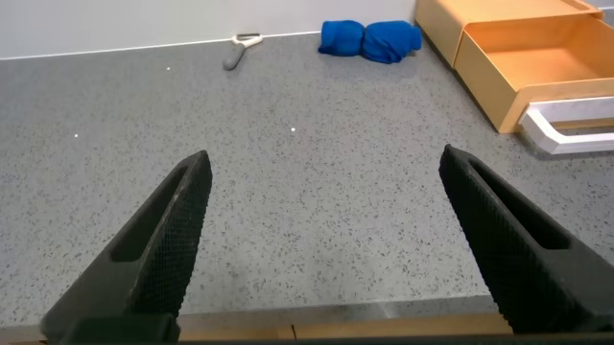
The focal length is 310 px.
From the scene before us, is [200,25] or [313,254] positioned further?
[200,25]

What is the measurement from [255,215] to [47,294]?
0.649 ft

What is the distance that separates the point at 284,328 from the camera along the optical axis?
10.58 inches

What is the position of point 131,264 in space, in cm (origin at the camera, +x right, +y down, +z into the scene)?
(-3.9, 2.1, 7.0)

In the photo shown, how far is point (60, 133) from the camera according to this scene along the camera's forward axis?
1.472 feet

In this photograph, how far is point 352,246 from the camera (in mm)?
291

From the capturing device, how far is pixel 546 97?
0.351 meters

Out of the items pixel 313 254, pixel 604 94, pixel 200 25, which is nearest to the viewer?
pixel 313 254

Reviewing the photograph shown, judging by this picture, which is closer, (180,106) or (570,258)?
(570,258)

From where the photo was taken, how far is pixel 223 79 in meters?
0.532

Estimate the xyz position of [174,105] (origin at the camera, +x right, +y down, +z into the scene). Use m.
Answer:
(-0.198, -0.102, 0.482)

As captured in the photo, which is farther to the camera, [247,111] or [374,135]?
[247,111]

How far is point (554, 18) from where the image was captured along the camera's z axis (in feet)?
1.474

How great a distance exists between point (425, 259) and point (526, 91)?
0.231 meters

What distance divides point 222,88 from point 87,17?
331 millimetres

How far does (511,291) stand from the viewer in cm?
8.0

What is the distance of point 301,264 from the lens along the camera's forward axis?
11.07 inches

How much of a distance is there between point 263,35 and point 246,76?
0.150 m

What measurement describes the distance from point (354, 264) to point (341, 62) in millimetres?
384

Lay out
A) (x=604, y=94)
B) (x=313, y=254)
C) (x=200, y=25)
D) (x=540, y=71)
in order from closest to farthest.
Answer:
(x=313, y=254) < (x=604, y=94) < (x=540, y=71) < (x=200, y=25)

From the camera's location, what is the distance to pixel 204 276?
0.917 ft

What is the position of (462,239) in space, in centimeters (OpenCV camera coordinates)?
(15.2, 6.4, 28.9)
